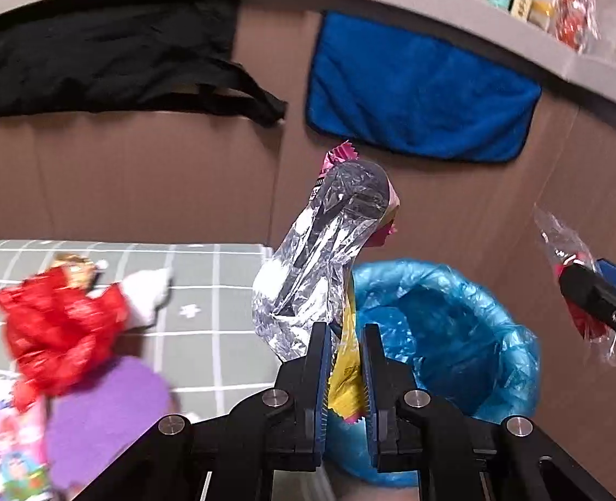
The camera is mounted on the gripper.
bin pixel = (451, 328)
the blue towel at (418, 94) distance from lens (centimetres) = 39.5
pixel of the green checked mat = (211, 279)
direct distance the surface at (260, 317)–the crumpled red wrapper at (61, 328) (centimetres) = 13.3
